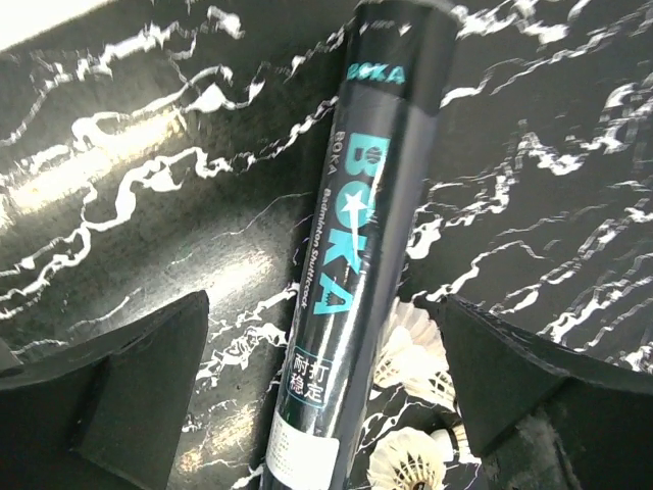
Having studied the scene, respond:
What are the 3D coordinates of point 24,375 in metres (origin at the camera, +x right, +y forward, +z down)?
(-0.054, 0.071, 0.023)

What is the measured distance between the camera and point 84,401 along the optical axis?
7.3cm

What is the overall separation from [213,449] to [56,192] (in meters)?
0.22

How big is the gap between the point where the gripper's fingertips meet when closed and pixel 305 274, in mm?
112

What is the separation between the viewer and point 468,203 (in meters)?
0.33

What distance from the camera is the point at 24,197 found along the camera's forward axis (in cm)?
24.2

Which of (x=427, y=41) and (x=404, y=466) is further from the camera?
(x=404, y=466)

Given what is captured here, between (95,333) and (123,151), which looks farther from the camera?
(95,333)

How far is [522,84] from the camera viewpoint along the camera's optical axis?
0.32 metres

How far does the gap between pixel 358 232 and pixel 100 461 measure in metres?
0.18

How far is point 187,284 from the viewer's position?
0.28 meters

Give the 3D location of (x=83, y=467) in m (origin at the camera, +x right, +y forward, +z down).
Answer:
(-0.046, 0.074, 0.041)

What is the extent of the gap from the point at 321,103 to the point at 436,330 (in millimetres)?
193

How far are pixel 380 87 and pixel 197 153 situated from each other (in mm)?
125

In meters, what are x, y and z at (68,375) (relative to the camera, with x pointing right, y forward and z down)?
(-0.046, 0.070, 0.023)

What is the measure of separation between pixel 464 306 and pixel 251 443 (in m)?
0.27

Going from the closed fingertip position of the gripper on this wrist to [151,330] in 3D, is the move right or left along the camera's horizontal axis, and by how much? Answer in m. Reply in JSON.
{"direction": "left", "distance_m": 0.043}

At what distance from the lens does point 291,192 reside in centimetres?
28.5

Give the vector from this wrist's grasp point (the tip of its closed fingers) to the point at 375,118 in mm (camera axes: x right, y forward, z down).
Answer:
(29, 78, -93)

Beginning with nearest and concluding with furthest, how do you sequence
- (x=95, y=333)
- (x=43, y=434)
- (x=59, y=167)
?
(x=43, y=434) < (x=59, y=167) < (x=95, y=333)

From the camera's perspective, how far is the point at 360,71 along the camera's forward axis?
0.23 m

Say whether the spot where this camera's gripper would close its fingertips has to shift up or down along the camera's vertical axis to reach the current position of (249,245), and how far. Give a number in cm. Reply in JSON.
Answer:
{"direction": "up", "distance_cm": 2.2}

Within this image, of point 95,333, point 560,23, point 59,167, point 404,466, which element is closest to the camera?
point 59,167

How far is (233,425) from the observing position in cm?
31.5

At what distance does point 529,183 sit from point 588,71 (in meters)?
0.10

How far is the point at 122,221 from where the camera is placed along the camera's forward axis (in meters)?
0.26

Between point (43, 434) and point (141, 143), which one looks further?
point (141, 143)
